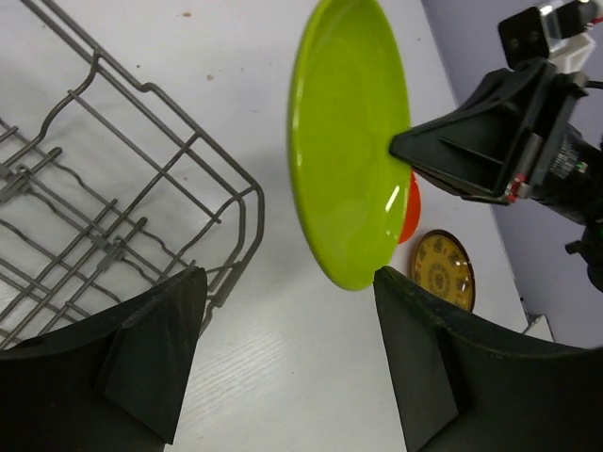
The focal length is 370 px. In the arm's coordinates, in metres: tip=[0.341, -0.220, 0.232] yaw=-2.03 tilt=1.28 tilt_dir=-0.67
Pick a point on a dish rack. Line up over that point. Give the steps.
Dish rack: pixel (107, 214)
Where the gripper would land: (156, 315)
Offset right in the image ≈ -0.050 m
Offset up in the image ≈ 0.078 m
Image right, in the arm's axes = (cos(yaw), sin(yaw)) = (cos(-2.03), sin(-2.03)) = (-0.443, -0.896)
Image up, in the arm's axes = (-sin(yaw), cos(yaw)) = (0.896, -0.443)
Move = offset right × image right + offset up × image up = -0.050 × (-0.443, -0.896) + 0.078 × (0.896, -0.443) = (0.092, 0.010) m
Goal = tip + move = (0.341, -0.220) + (0.092, 0.010) = (0.433, -0.210) m
Distance to move = √(0.092² + 0.010²) = 0.093 m
Lined up to begin with (within 0.02 m)? 0.093 ≥ 0.02, so no
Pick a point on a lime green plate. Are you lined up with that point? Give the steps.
Lime green plate: pixel (349, 103)
Where the gripper would land: (156, 315)
Offset right in the image ≈ 0.040 m
Offset up in the image ≈ 0.101 m
Image right, in the arm's axes = (cos(yaw), sin(yaw)) = (cos(-2.03), sin(-2.03)) = (-0.443, -0.896)
Image up, in the arm's axes = (-sin(yaw), cos(yaw)) = (0.896, -0.443)
Move = offset right × image right + offset up × image up = 0.040 × (-0.443, -0.896) + 0.101 × (0.896, -0.443) = (0.073, -0.081) m
Goal = tip + move = (0.341, -0.220) + (0.073, -0.081) = (0.414, -0.301) m
Distance to move = √(0.073² + (-0.081)²) = 0.109 m
Lined up (within 0.02 m)? 0.109 ≥ 0.02, so no
